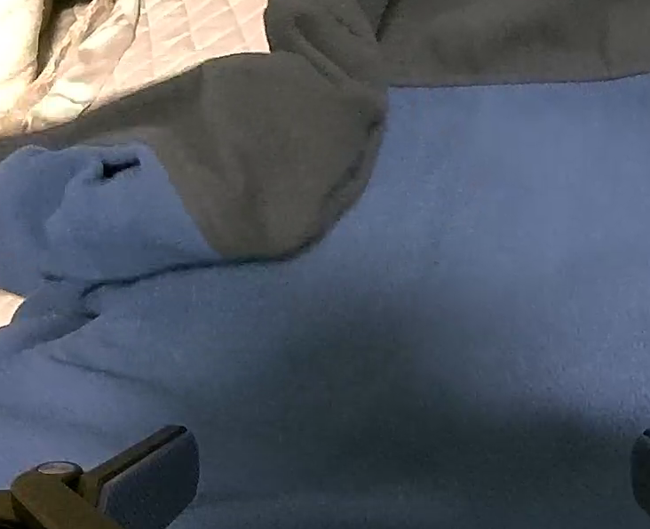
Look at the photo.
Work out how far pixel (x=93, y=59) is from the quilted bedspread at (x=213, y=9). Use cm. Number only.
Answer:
15.5
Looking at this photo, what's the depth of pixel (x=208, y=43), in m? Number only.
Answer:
0.575
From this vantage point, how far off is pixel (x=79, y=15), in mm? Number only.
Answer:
759
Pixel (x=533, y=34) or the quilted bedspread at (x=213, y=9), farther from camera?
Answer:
quilted bedspread at (x=213, y=9)
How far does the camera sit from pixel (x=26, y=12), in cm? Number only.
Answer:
70.4
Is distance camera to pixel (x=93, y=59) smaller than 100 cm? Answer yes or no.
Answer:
Yes
